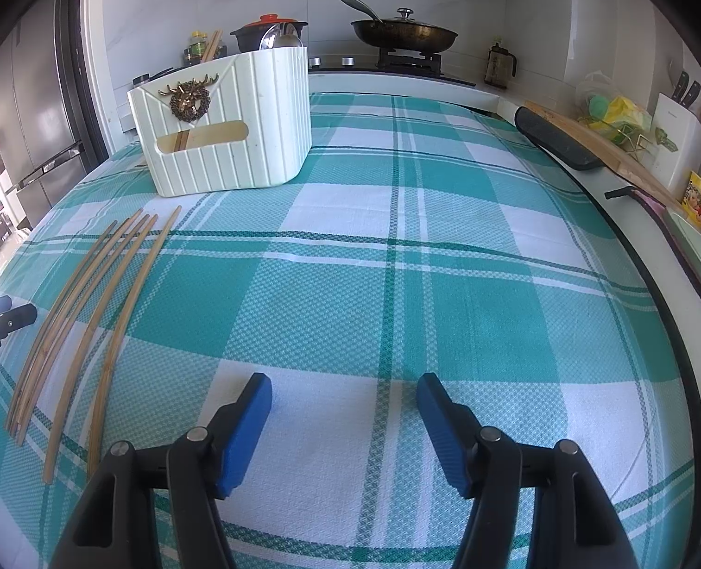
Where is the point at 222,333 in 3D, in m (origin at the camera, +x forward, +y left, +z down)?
(0.137, 0.067, 0.025)

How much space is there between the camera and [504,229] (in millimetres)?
204

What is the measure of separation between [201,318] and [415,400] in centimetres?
12.0

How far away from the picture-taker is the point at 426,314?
14.7cm

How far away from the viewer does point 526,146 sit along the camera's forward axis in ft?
1.263

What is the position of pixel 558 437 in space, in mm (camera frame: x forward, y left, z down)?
(96, -102, 72)

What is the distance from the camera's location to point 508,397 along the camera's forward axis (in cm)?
11.4

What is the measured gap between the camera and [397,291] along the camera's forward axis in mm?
158

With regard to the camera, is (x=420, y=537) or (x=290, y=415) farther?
(x=290, y=415)

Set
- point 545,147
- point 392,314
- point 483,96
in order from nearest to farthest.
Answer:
point 392,314 < point 545,147 < point 483,96

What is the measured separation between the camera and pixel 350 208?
214 millimetres

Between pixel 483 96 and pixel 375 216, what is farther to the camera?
pixel 483 96

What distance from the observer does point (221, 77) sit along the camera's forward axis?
6.20 inches

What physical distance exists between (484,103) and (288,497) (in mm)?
742

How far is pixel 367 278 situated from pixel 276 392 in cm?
8.1

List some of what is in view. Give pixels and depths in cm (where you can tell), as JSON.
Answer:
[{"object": "chopsticks", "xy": [94, 322]}, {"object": "pan", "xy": [404, 28]}, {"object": "holder", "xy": [227, 130], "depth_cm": 19.4}, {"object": "cutting board", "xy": [598, 144]}]

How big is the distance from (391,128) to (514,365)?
1.185 feet

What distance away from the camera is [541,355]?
0.128 m
